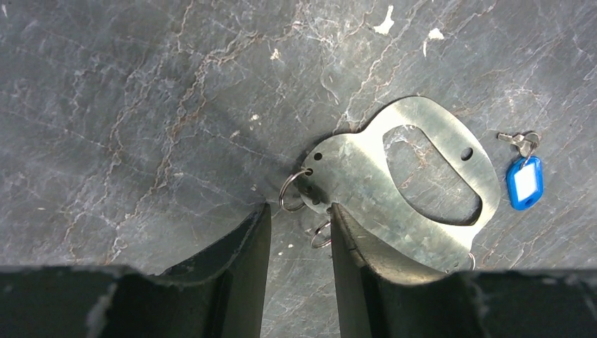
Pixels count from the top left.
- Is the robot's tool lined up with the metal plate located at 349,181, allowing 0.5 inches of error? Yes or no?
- No
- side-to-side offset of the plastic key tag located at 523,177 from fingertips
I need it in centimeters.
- 14.0 centimeters to the right, more or less.
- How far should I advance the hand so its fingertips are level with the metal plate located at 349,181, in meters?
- 0.013 meters ahead.
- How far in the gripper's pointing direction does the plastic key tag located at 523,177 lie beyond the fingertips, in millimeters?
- 35 millimeters along the approach axis.
